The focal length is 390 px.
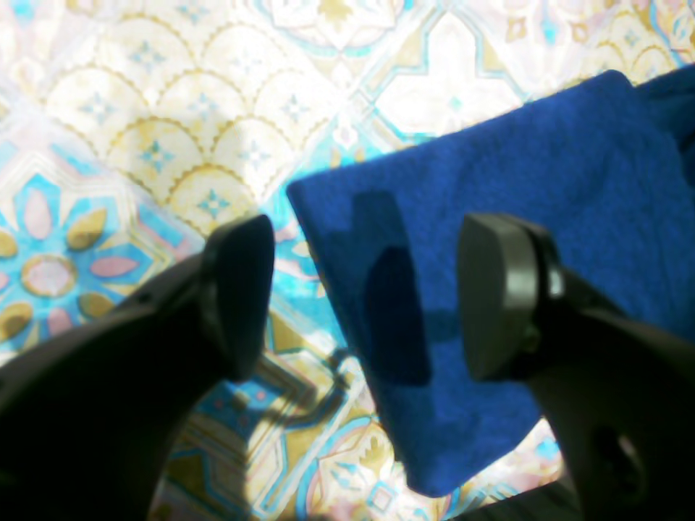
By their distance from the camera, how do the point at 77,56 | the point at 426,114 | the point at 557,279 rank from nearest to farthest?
the point at 557,279
the point at 77,56
the point at 426,114

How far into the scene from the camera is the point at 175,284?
8.2 cm

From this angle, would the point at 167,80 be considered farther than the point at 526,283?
Yes

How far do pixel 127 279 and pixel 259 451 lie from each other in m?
0.095

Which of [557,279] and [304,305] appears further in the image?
[304,305]

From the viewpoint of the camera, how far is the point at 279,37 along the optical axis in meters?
0.179

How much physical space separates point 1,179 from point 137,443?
141mm

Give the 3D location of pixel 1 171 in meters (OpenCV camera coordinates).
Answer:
(-0.130, -0.034, 0.158)

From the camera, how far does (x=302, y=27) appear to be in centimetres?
18.1

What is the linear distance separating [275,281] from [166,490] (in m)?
0.100

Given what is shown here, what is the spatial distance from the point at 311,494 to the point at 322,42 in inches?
8.39

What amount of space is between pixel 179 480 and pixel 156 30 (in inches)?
7.48

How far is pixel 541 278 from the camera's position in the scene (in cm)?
7.6

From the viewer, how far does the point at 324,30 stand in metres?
0.184

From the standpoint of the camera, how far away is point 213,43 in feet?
0.567

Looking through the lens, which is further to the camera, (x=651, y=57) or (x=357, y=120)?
(x=651, y=57)

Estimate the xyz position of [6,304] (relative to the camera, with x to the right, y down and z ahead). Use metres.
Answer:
(-0.130, 0.017, 0.159)

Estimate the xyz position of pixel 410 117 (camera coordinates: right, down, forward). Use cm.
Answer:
(3.2, -7.2, 19.7)

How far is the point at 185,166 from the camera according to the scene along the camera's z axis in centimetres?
17.3

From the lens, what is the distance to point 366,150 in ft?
0.629

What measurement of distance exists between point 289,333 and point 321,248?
0.043 m

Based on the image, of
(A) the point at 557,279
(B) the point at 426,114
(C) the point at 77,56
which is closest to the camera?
(A) the point at 557,279

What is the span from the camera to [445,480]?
192 millimetres
